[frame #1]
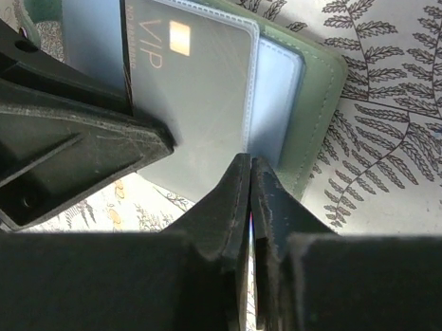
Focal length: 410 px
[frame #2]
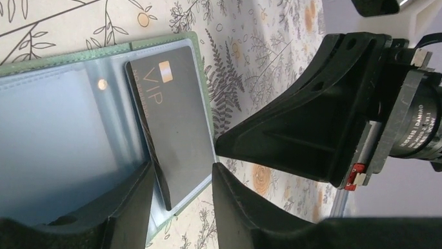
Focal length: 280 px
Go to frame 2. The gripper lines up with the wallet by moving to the left.
